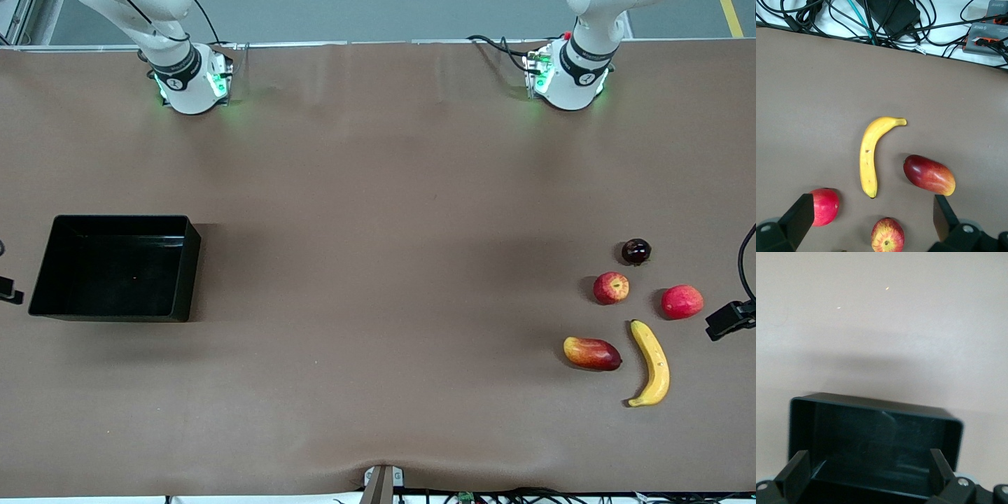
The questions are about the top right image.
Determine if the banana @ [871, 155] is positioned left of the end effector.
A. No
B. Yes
B
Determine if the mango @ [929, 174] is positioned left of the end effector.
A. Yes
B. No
B
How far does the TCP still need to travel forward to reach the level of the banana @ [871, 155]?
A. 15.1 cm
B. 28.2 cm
B
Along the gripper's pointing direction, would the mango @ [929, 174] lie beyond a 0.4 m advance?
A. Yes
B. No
B
